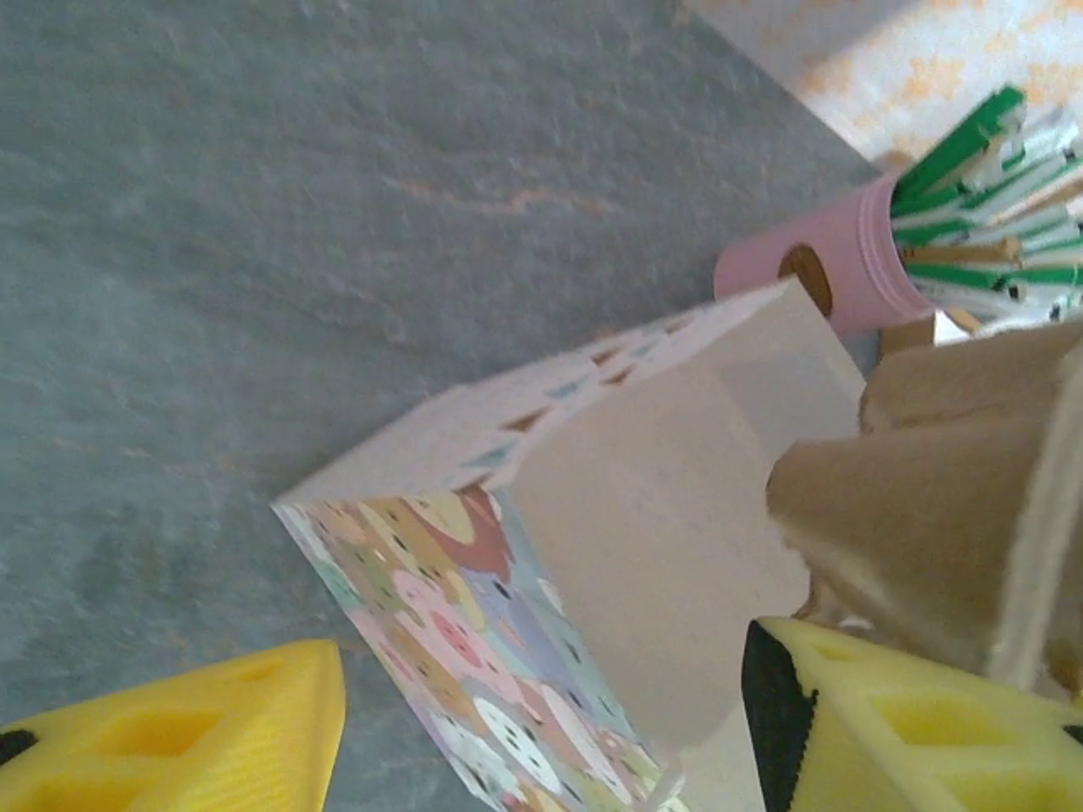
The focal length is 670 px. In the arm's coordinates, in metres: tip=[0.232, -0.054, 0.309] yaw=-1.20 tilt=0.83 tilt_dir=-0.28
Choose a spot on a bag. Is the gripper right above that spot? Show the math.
Bag: pixel (550, 548)
Spot straight below the gripper: (225, 563)
Gap right in the image ≈ 0.026 m
Gap up in the image ≈ 0.014 m
Image right, in the arm's axes = (cos(yaw), sin(yaw)) = (cos(-1.20), sin(-1.20)) = (0.362, -0.932)
Image up, in the arm's axes = (-sin(yaw), cos(yaw)) = (0.932, 0.362)
Move = gap right × image right + gap up × image up = 0.026 × (0.362, -0.932) + 0.014 × (0.932, 0.362) = (0.022, -0.019) m
New position = tip + move = (0.232, -0.054) + (0.022, -0.019) = (0.254, -0.073) m
Distance to move = √(0.022² + (-0.019)²) = 0.029 m
Lined up (within 0.02 m)? 0.029 ≥ 0.02, so no
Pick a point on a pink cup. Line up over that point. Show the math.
Pink cup: pixel (836, 249)
Spot straight below the gripper: (225, 563)
Gap right in the image ≈ 0.360 m
Gap up in the image ≈ 0.206 m
Image right, in the arm's axes = (cos(yaw), sin(yaw)) = (cos(-1.20), sin(-1.20)) = (0.362, -0.932)
Image up, in the arm's axes = (-sin(yaw), cos(yaw)) = (0.932, 0.362)
Move = gap right × image right + gap up × image up = 0.360 × (0.362, -0.932) + 0.206 × (0.932, 0.362) = (0.322, -0.261) m
New position = tip + move = (0.232, -0.054) + (0.322, -0.261) = (0.554, -0.315) m
Distance to move = √(0.322² + (-0.261)²) = 0.414 m
Lined up to begin with (within 0.02 m)? 0.414 ≥ 0.02, so no
